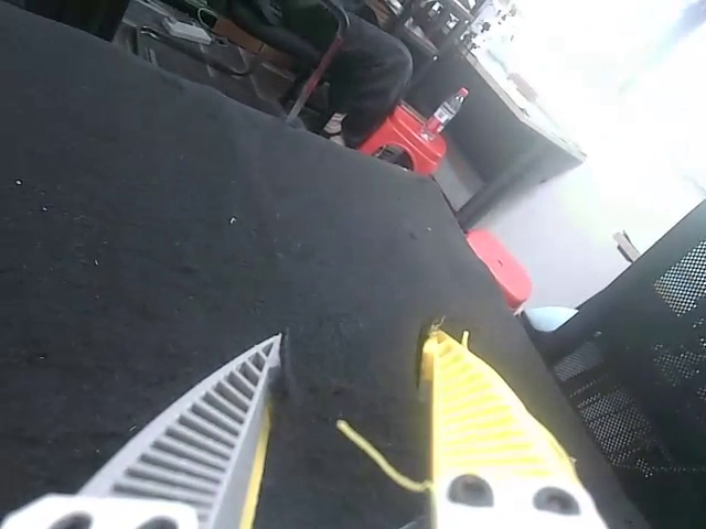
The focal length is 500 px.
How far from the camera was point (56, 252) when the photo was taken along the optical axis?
8.56 inches

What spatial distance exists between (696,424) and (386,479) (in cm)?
42.7

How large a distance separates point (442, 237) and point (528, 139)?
1.11 m

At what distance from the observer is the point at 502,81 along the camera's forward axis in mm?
1471

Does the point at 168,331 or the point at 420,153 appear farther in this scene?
the point at 420,153

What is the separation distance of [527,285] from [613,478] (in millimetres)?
746

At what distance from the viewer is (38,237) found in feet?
0.71

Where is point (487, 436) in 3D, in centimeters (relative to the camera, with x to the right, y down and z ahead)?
(2.6, 3.2, 8.9)

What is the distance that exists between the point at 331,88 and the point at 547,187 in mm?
712

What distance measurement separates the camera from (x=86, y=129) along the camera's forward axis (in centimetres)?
27.2

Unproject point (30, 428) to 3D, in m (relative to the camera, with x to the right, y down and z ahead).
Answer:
(-0.106, 0.058, 0.172)

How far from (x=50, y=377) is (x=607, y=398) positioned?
1.933ft

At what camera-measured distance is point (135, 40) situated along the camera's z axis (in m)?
1.15

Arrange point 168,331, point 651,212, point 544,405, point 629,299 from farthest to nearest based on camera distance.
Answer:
1. point 651,212
2. point 629,299
3. point 544,405
4. point 168,331

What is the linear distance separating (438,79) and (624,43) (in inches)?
20.73

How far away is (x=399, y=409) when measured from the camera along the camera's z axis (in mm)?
292

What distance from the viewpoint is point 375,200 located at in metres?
0.43

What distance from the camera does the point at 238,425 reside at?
9.3cm

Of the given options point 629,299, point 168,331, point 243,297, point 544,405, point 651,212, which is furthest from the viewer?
point 651,212

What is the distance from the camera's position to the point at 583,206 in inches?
56.59

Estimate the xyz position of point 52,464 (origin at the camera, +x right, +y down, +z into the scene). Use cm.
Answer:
(-9.7, 7.0, 16.9)

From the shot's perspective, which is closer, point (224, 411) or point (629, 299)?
point (224, 411)

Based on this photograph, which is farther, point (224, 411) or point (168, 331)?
point (168, 331)
